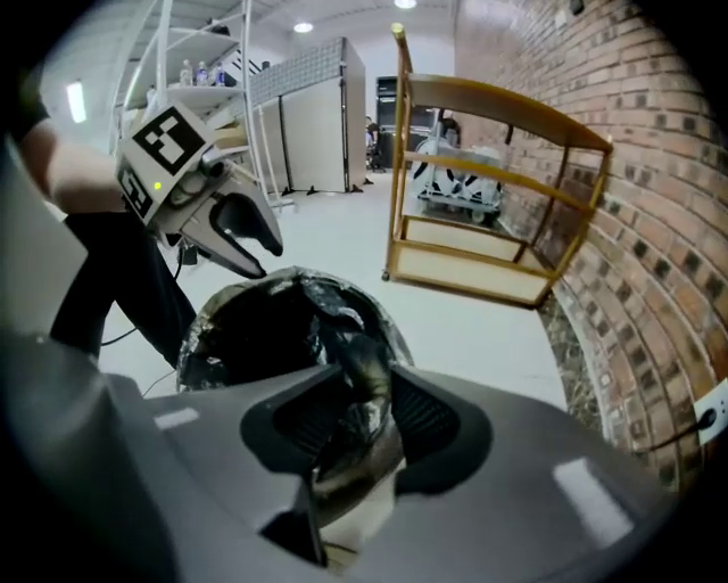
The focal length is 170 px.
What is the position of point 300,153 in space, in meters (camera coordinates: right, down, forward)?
(-0.826, -1.643, 1.769)

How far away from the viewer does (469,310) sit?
0.578 meters

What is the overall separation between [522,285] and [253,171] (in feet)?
5.606

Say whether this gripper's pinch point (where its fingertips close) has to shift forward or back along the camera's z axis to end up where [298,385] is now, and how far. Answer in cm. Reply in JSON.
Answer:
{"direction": "back", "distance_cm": 3.7}

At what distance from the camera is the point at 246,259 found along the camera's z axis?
0.161 meters

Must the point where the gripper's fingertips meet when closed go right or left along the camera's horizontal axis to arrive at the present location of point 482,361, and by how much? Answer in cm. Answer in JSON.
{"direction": "right", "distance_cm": 35.1}

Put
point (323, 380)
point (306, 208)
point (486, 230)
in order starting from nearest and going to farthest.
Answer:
point (323, 380)
point (486, 230)
point (306, 208)

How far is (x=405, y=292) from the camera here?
654mm

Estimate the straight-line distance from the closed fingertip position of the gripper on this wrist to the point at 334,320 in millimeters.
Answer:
122

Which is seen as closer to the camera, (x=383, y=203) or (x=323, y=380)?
(x=323, y=380)

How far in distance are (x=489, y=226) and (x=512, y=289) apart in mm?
972

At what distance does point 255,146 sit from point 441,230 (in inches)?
52.75

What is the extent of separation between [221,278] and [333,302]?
880 mm

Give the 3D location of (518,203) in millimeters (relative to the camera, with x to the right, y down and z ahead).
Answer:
(950, -507, 809)

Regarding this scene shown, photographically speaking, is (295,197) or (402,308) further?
(295,197)

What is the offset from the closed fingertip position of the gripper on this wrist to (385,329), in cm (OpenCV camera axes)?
(2.7, -0.3, 7.8)

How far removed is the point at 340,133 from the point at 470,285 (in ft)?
6.477

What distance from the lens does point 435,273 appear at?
1.973 feet

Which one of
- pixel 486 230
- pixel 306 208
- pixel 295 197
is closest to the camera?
pixel 486 230

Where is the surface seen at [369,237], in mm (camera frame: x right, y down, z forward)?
(15, -282, 1012)

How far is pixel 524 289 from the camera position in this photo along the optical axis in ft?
1.679

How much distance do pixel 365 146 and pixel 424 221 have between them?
2.120 meters

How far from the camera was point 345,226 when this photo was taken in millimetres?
1155

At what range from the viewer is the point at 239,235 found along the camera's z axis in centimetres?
18.5

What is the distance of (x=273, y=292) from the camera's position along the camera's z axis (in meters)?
0.231

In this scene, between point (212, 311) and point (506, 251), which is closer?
point (212, 311)

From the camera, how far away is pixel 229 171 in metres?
0.139
